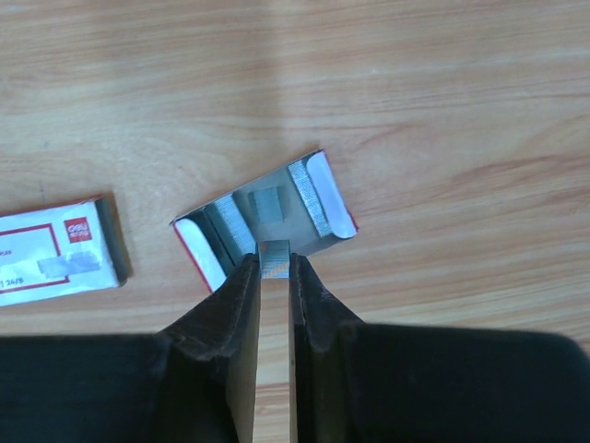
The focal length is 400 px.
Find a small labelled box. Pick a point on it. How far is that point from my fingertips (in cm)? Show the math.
Where the fingertips would meet: at (256, 267), depth ≈ 14.9 cm
Small labelled box: at (44, 253), depth ≈ 16.5 cm
Forward = object depth - fingertip depth = 16.5 - 14.9 = 1.6 cm
Right of the fingertips ≈ -9.0 cm
Down from the fingertips ≈ -0.4 cm
Distance = √(forward² + right² + down²) = √(1.6² + (-9.0)² + (-0.4)²) = 9.1 cm
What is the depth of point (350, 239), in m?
0.177
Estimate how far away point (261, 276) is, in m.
0.165
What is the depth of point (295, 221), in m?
0.167
